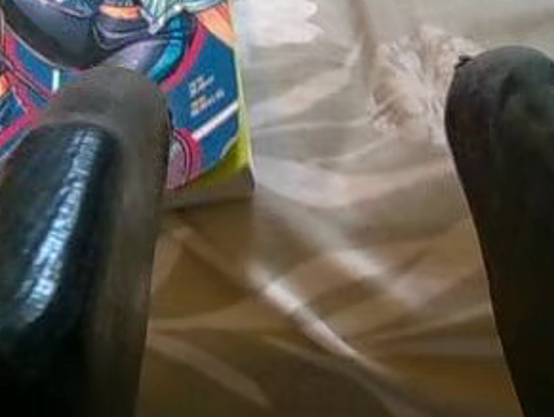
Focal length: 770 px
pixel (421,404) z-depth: 30.4 cm.
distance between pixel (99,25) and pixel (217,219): 10.3 cm.
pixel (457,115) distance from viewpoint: 9.6 cm.
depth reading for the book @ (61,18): 32.3 cm.
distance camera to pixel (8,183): 6.5 cm.
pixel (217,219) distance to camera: 28.2 cm.
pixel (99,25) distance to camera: 31.9 cm.
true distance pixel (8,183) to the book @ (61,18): 27.9 cm.
